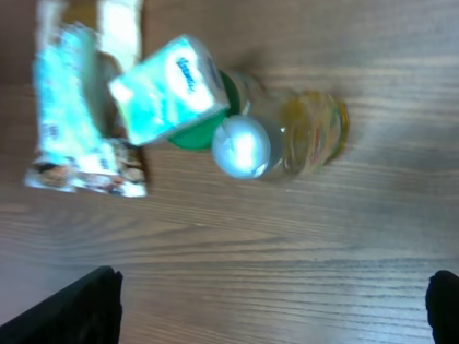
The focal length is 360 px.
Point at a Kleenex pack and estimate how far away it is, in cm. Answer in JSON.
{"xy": [168, 93], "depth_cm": 24.0}
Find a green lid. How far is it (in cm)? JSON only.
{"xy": [192, 139], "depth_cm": 26.8}
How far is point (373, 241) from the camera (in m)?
0.316
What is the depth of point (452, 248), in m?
0.292
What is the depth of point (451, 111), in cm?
28.0
